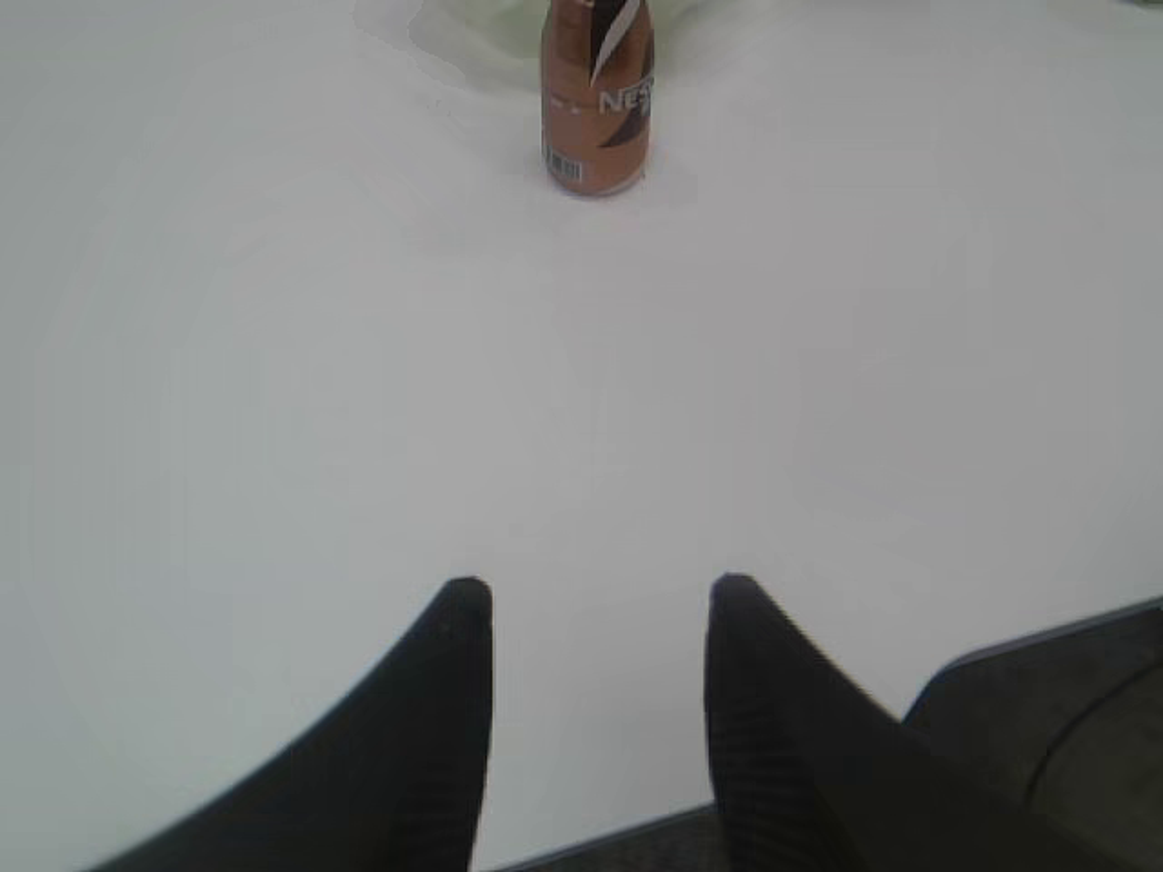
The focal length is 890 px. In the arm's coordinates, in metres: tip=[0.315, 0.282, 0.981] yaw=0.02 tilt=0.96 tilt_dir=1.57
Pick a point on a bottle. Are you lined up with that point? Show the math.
Bottle: pixel (595, 40)
Going straight down, the gripper lands at: (569, 868)
Gap right in the picture ≈ 0.006 m
Gap up in the picture ≈ 0.332 m
Picture right, in the arm's axes = (cos(yaw), sin(yaw)) = (cos(0.02), sin(0.02)) = (1.000, 0.020)
Picture up, in the arm's axes = (-sin(yaw), cos(yaw)) = (-0.020, 1.000)
Move = gap right * picture right + gap up * picture up = 0.006 * (1.000, 0.020) + 0.332 * (-0.020, 1.000) = (-0.001, 0.332) m
Goal = tip + move = (0.315, 0.282) + (-0.001, 0.332) = (0.314, 0.614) m
Length of the move = sqrt((-0.001)^2 + 0.332^2) = 0.332 m
Lined up (within 0.02 m)? 0.332 >= 0.02, so no
